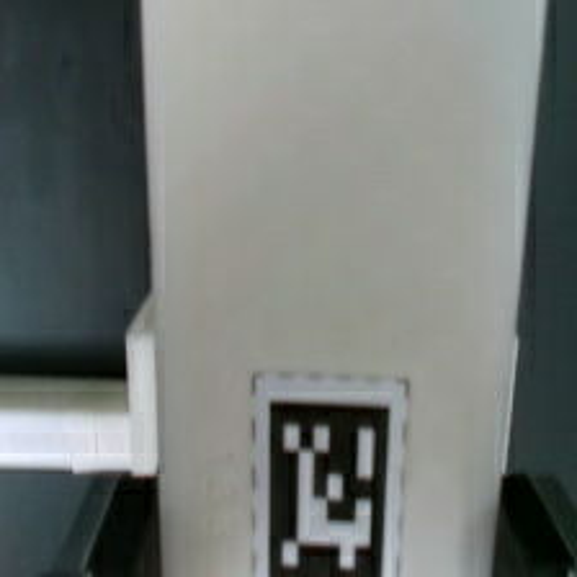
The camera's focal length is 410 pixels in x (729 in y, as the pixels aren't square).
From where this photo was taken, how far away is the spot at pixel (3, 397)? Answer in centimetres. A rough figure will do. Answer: About 25 centimeters.
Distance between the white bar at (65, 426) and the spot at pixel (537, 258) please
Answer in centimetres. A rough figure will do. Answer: About 30 centimeters.
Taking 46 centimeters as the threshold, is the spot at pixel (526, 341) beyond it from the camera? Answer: No.
